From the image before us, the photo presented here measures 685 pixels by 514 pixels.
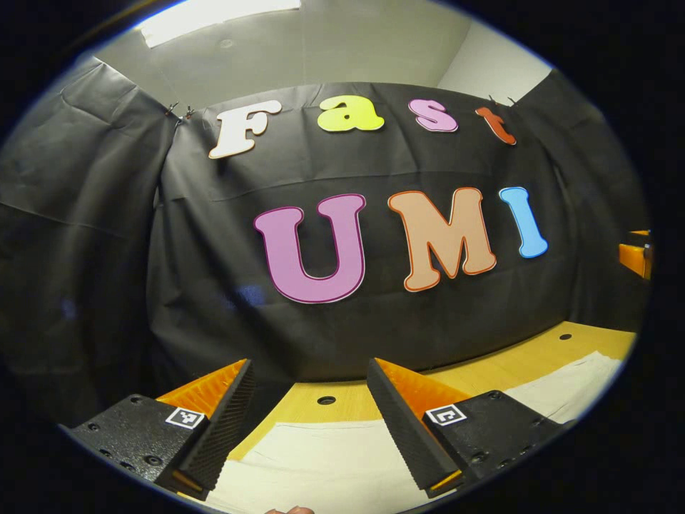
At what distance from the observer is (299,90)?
0.67m

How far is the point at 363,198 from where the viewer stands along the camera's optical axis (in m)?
0.63

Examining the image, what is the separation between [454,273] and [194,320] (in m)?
0.81

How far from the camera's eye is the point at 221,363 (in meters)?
0.58

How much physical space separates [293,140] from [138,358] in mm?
928

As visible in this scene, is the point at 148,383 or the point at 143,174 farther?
the point at 143,174

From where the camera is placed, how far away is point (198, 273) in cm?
59.3

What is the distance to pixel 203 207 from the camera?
606mm

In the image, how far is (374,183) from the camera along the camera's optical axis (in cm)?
64.6

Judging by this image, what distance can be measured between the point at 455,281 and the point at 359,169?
0.48 metres

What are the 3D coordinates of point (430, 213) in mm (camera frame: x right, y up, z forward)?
(263, 144, 632)

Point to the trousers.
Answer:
(576, 389)

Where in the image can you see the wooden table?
(497, 371)

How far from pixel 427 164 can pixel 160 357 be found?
1.14 m

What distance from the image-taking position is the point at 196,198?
0.61 meters

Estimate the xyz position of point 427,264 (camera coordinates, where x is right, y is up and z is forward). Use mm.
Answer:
(244, -23, 621)

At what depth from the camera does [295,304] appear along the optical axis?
627 millimetres
